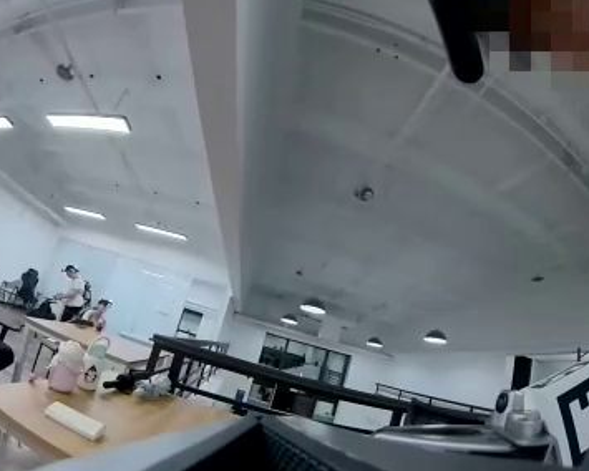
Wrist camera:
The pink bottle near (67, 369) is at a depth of 0.51 m.
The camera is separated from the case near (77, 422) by 0.35 m.
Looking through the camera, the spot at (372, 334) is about 6.36 m away.
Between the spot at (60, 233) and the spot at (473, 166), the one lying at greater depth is the spot at (60, 233).
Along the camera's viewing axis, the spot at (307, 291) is 6.28 m out.
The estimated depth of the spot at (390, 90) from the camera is 2.37 m.
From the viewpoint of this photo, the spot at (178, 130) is 3.35 m away.
